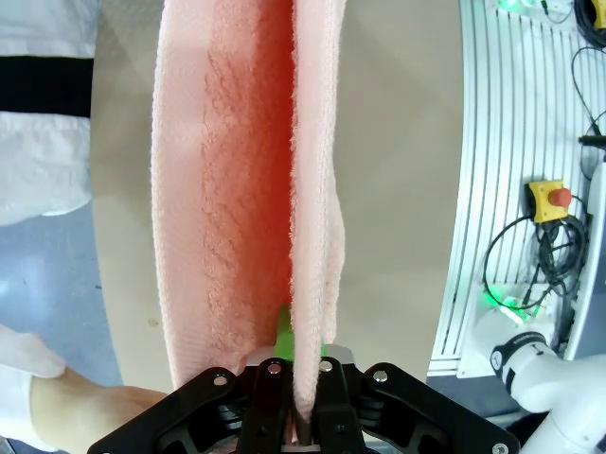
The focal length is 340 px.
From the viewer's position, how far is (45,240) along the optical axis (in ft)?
4.83

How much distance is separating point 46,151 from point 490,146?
0.77 meters

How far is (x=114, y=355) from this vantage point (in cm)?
161.4

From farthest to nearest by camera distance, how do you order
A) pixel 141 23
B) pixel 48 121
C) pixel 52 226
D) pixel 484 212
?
pixel 52 226
pixel 484 212
pixel 141 23
pixel 48 121

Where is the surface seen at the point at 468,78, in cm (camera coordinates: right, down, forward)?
(32.0, -29.7, 56.5)

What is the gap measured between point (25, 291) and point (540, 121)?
2447 millimetres

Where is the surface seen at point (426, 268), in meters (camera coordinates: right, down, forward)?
(0.195, 0.056, 0.515)

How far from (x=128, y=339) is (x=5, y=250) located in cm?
172.8

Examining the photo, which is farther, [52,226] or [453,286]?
[52,226]

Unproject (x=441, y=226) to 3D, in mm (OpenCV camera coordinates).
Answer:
(214, -9, 498)

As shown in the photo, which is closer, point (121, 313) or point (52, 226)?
point (121, 313)

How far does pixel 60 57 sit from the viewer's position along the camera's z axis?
0.37m

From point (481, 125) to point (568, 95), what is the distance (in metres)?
0.26

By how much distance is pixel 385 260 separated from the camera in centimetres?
51.5

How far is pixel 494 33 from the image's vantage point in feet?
1.76

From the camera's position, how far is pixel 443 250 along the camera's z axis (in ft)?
1.66

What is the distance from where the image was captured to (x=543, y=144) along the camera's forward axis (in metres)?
0.58

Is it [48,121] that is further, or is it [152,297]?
[152,297]

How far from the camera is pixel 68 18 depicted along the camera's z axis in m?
0.37

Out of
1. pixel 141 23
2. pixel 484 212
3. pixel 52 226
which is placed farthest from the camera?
pixel 52 226

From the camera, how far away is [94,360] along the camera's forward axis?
1638 mm

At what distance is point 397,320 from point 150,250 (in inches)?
16.60

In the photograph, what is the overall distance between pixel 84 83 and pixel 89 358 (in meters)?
1.77
